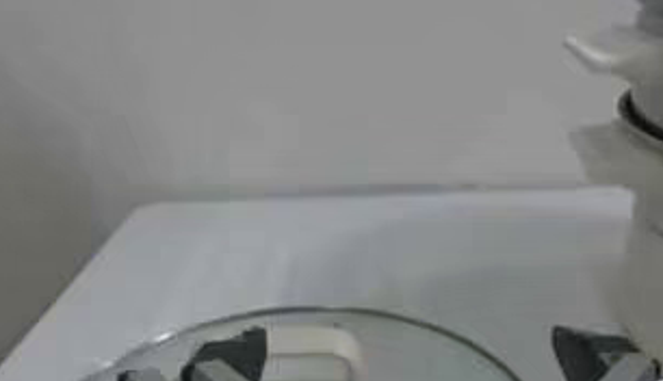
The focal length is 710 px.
From where the camera stands, is the handle at column 306, row 349 or point column 436, row 167 closer? Reply in plain English.
From the camera's viewpoint, the closer of the handle at column 306, row 349 and point column 436, row 167 is the handle at column 306, row 349.
closer to camera: point column 458, row 371 or point column 393, row 176? Reply in plain English.
Of point column 458, row 371 and point column 393, row 176, the camera is closer to point column 458, row 371.
Quick one: depth of point column 172, row 44? A rough figure will do. Reply in plain English.
The distance from the camera to point column 172, row 44 is 69 centimeters.
Estimate how far point column 436, row 167 lies from the handle at column 306, row 349 in the physical scene. A rough figure will do. Reply in plain English.
From the handle at column 306, row 349 to point column 436, row 167 it is 40 centimeters.
